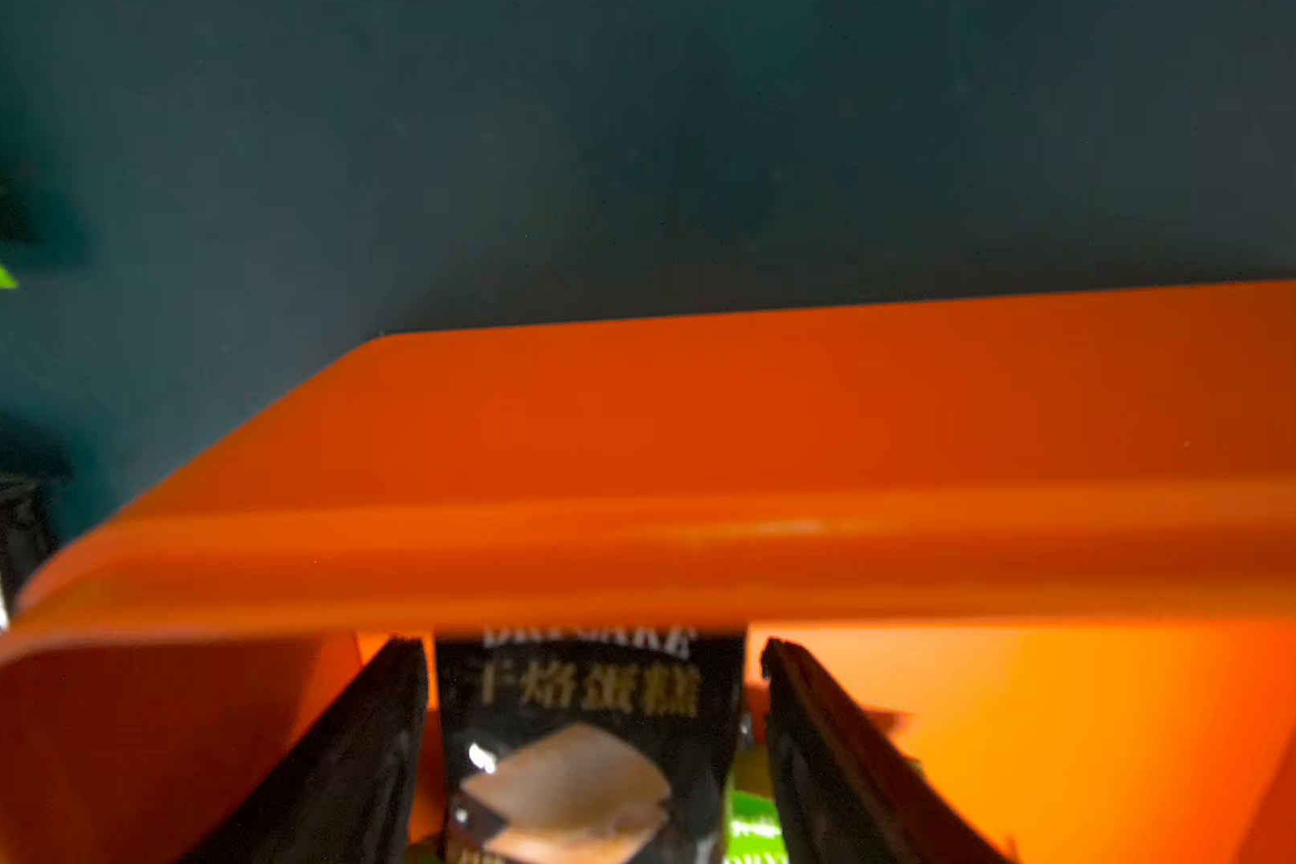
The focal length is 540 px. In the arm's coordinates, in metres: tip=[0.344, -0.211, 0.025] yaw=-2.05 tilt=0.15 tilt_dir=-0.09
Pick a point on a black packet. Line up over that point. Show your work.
Black packet: pixel (589, 720)
Going straight down, the gripper lands at: (601, 626)
Error right in the picture ≈ 0.001 m
Error up in the picture ≈ 0.021 m (measured parallel to the ground, though from here the point appears below the landing spot)
Picture right, in the arm's axes = (cos(yaw), sin(yaw)) = (cos(-2.05), sin(-2.05)) = (-0.461, -0.887)
Picture up, in the arm's axes = (-sin(yaw), cos(yaw)) = (0.887, -0.461)
Move = error right · picture right + error up · picture up = 0.001 · (-0.461, -0.887) + 0.021 · (0.887, -0.461) = (0.018, -0.011) m
New position = tip + move = (0.344, -0.211) + (0.018, -0.011) = (0.362, -0.222) m
Length of the move = √(0.018² + (-0.011)²) = 0.021 m
Lined up already (within 0.02 m)? 0.021 ≥ 0.02, so no
